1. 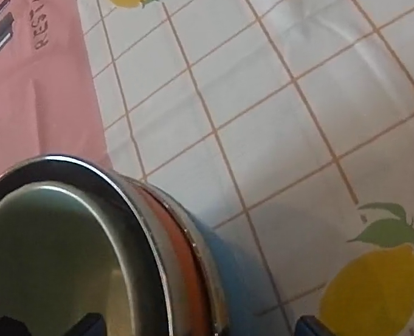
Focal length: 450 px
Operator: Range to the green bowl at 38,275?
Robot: ~0.157m
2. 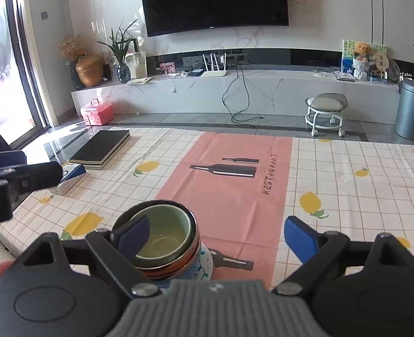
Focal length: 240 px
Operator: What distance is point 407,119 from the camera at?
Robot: ~1.284m
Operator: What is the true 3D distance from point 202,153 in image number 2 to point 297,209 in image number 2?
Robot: ~0.333m
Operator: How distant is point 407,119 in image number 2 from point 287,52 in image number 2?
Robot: ~1.096m
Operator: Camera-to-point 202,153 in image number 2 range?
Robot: ~0.716m
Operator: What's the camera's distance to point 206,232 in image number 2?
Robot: ~0.471m
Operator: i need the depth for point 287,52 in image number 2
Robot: ~1.776m
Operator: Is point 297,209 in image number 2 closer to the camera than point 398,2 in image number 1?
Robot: no
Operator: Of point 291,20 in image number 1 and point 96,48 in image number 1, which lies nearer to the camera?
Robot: point 291,20 in image number 1
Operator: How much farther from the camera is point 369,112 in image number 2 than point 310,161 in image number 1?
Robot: 1.344m
